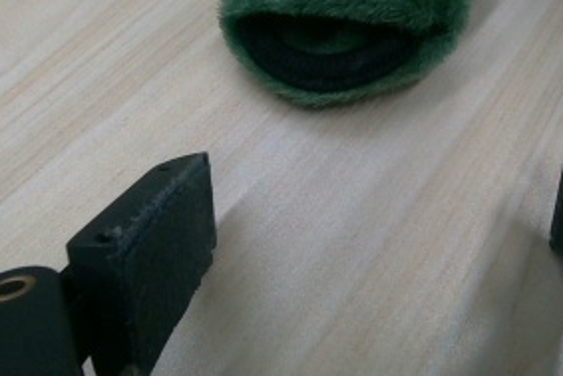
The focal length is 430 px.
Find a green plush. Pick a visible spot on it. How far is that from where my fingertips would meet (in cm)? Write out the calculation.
Where the fingertips would meet: at (383, 180), depth ≈ 11.4 cm
Green plush: at (345, 10), depth ≈ 10.4 cm
Forward = object depth − fingertip depth = 10.4 − 11.4 = -1.0 cm
Right of the fingertips ≈ -1.0 cm
Down from the fingertips ≈ -4.1 cm
Straight-line distance = √(forward² + right² + down²) = √((-1.0)² + (-1.0)² + (-4.1)²) = 4.3 cm
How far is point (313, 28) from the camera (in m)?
0.12
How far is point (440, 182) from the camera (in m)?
0.11
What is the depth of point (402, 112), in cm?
12.1
